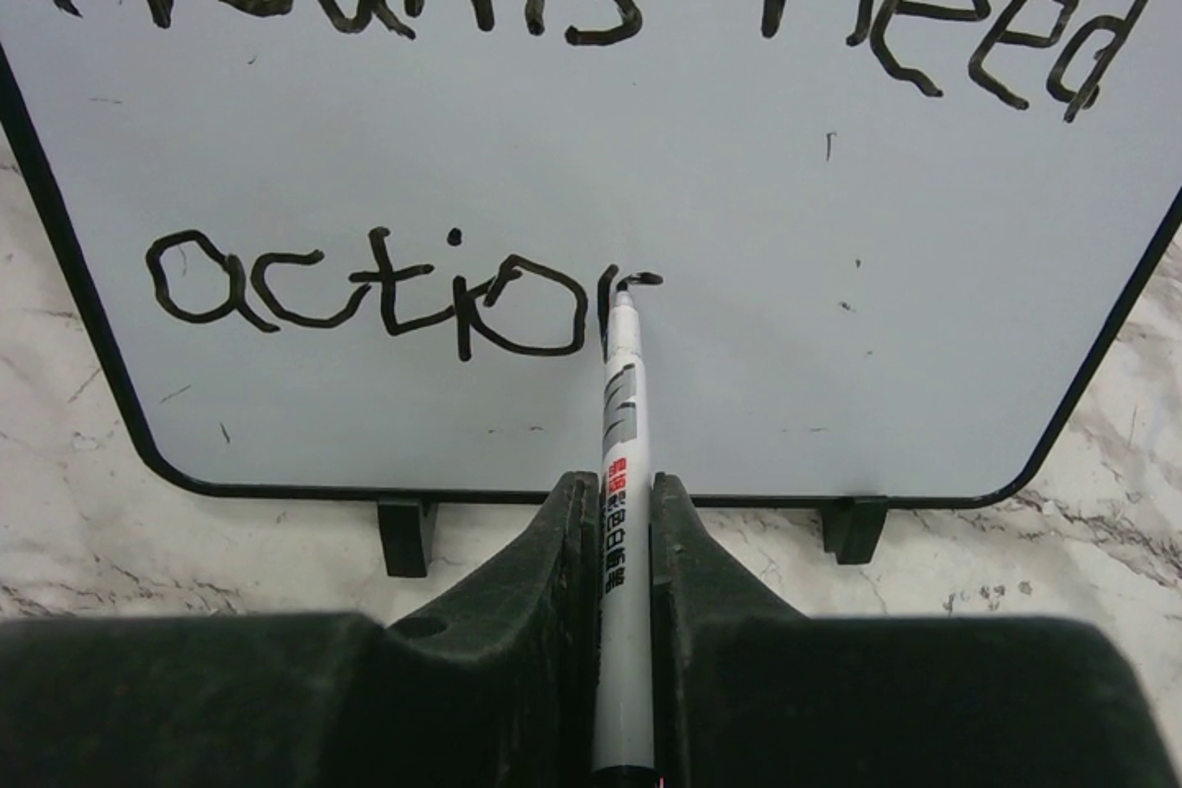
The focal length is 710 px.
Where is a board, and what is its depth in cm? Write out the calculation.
Position in the image: (357, 187)
Endpoints: (58, 252), (1159, 252)
Size in pixels = 1159 - 58 = 1101 px
Actual size: about 29.9 cm
Distance from the camera = focal length * actual size / size in pixels = 710 * 29.9 / 1101 = 19.3 cm
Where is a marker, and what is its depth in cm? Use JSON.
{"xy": [623, 723], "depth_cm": 9.7}
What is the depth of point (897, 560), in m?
0.28
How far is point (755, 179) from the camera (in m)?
0.18
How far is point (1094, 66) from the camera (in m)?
0.17
